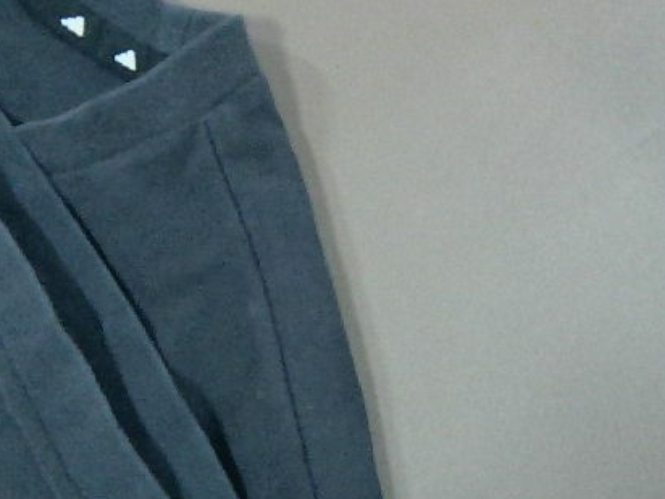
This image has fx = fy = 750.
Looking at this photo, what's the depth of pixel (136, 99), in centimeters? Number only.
17
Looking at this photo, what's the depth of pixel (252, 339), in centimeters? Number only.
16
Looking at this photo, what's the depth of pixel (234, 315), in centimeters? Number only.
17
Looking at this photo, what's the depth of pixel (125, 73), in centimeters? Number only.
18
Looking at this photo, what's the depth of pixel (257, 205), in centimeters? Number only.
17
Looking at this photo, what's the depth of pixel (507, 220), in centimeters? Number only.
17
